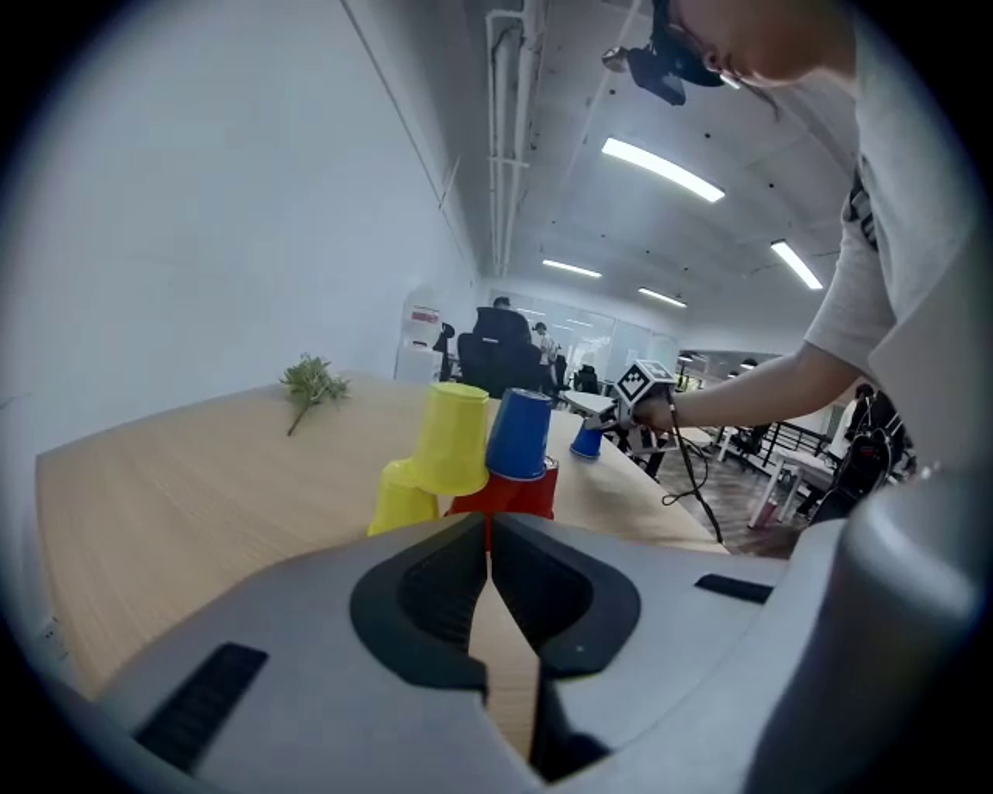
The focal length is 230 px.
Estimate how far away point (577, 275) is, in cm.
467.1
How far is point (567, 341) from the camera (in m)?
5.121
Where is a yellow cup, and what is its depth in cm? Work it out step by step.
Location: (450, 459)
Edges: (449, 383), (449, 493)
Apparent size = 493 − 383 = 110 px
True size ≈ 8.2 cm
Distance = focal length × true size ÷ apparent size = 230 × 8.2 ÷ 110 = 17.1 cm
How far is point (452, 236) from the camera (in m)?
2.265
